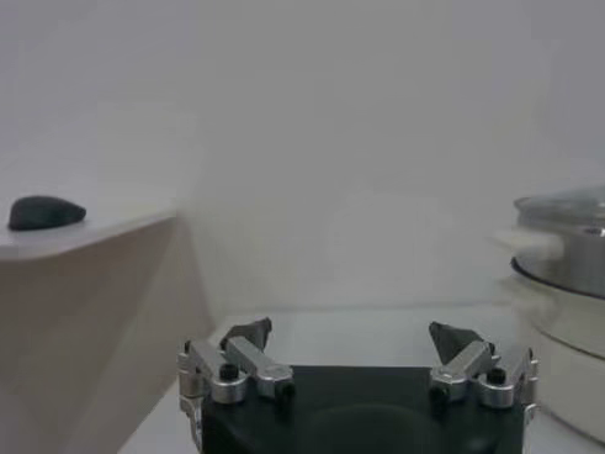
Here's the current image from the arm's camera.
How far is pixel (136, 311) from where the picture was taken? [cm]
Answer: 81.5 cm
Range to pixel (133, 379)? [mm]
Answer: 850 mm
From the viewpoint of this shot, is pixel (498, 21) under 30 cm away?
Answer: no
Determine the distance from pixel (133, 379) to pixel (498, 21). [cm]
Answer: 95.2 cm
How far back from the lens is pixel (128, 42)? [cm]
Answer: 70.4 cm
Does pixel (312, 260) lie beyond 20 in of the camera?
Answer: yes
